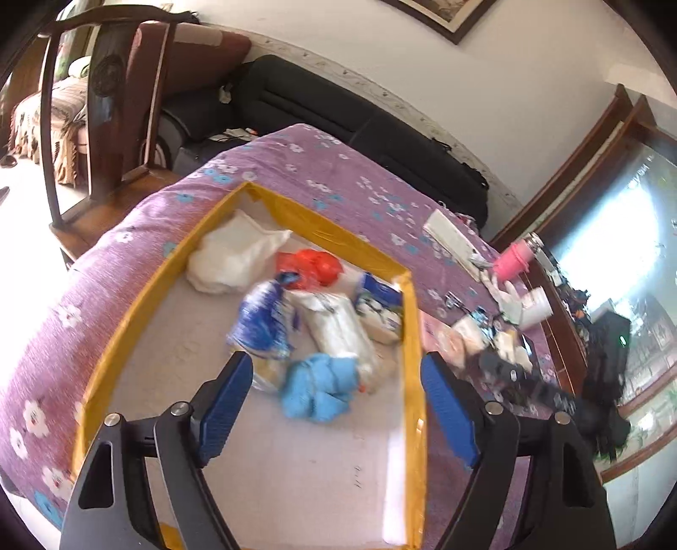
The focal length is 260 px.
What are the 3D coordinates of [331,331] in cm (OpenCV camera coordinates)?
(-0.5, 4.0, 22.1)

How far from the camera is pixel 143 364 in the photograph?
0.137 meters

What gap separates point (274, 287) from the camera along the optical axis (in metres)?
0.204

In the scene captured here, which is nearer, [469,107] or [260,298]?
[260,298]

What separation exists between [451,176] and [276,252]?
5.220 feet

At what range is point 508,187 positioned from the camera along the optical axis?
1.607 meters

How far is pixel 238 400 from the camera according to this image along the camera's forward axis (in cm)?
9.2

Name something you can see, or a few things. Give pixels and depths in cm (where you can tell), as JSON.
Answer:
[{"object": "yellow-rimmed box", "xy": [127, 334], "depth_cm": 12.2}, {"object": "light blue cloth", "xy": [320, 387], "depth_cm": 17.1}, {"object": "blue-and-white tissue pack", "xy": [381, 304], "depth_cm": 27.9}, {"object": "clear plastic bag", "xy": [339, 330]}, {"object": "red bag", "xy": [311, 266], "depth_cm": 24.6}, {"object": "blue-and-white packet", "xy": [262, 322], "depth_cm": 17.9}]

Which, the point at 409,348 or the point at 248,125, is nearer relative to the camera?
the point at 409,348

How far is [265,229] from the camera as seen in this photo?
283mm

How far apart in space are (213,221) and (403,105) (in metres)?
1.698

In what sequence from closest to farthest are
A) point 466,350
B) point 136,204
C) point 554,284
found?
point 466,350 < point 136,204 < point 554,284

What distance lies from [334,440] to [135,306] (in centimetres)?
17.7

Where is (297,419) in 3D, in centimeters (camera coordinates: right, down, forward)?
(-3.1, 10.4, 18.0)

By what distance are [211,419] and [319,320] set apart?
15.9 cm

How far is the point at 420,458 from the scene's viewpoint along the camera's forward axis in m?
0.167

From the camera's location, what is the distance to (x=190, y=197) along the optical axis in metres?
0.246

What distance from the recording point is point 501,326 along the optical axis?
0.503 meters
